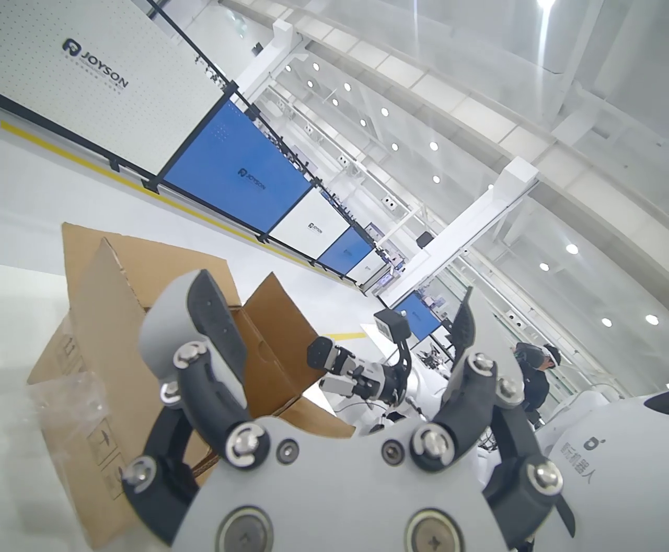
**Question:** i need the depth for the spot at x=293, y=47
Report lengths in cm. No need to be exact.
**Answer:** 874cm

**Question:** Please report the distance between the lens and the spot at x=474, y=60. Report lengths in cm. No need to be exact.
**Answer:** 666cm

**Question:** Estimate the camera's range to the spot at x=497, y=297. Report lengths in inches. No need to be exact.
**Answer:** 371in

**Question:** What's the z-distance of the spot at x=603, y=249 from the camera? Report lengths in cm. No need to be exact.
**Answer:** 639cm

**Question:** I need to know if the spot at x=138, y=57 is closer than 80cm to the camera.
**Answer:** No

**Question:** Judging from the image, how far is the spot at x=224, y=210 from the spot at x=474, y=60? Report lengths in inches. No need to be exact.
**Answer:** 330in

